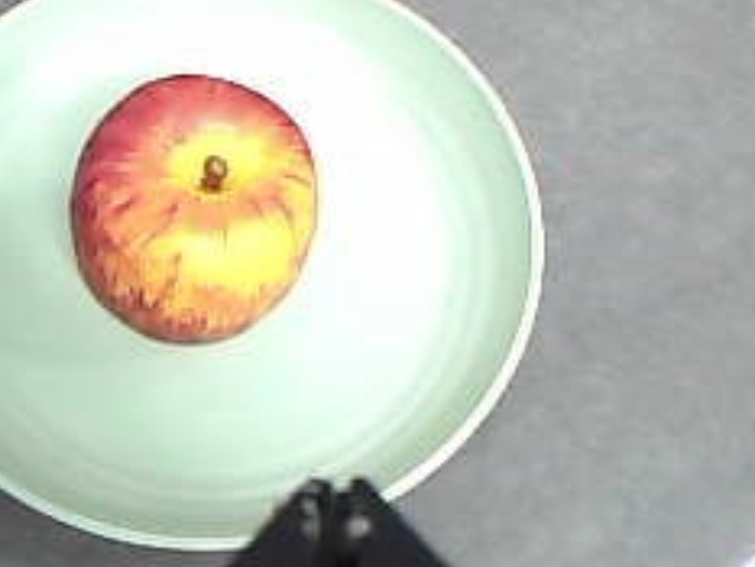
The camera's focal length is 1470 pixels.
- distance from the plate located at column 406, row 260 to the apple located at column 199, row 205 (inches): 3.5
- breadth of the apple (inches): 2.6
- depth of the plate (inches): 18.0
